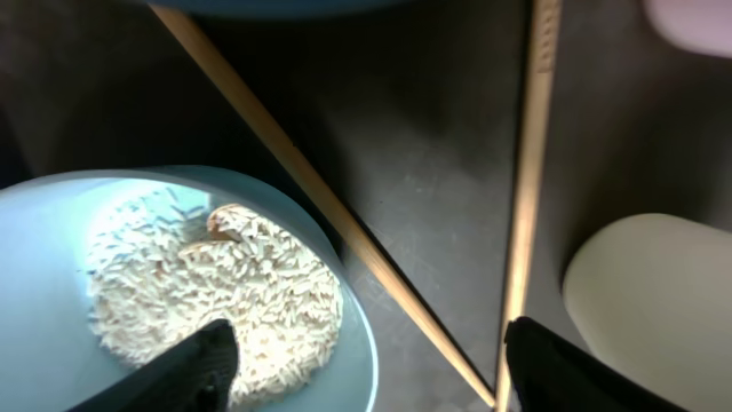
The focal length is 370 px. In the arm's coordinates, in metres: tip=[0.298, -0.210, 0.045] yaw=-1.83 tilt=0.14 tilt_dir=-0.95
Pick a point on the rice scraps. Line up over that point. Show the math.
Rice scraps: pixel (217, 285)
Where the gripper would land: (355, 251)
Error right in the image: about -0.052 m
Error up in the image: about -0.013 m
Image right, in the arm's axes = (cos(yaw), sin(yaw)) = (cos(-1.83), sin(-1.83)) = (-0.256, -0.967)
Image up, in the arm's axes = (-sin(yaw), cos(yaw)) = (0.967, -0.256)
Move = error right * image right + error up * image up = -0.052 * (-0.256, -0.967) + (-0.013) * (0.967, -0.256) = (0.001, 0.054) m
Goal = tip + move = (0.298, -0.210) + (0.001, 0.054) = (0.299, -0.156) m
Length of the move = sqrt(0.001^2 + 0.054^2) = 0.054 m
Already lined up (within 0.02 m)? 0.054 >= 0.02, so no
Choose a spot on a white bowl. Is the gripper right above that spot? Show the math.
White bowl: pixel (342, 309)
Where the gripper would land: (355, 251)
Error right in the image: about -0.006 m
Error up in the image: about -0.025 m
Image right, in the arm's axes = (cos(yaw), sin(yaw)) = (cos(-1.83), sin(-1.83)) = (-0.256, -0.967)
Image up, in the arm's axes = (-sin(yaw), cos(yaw)) = (0.967, -0.256)
Move = error right * image right + error up * image up = -0.006 * (-0.256, -0.967) + (-0.025) * (0.967, -0.256) = (-0.023, 0.012) m
Goal = tip + move = (0.298, -0.210) + (-0.023, 0.012) = (0.275, -0.198) m
Length of the move = sqrt((-0.023)^2 + 0.012^2) = 0.026 m
Lined up (within 0.02 m)? 0.026 >= 0.02, so no
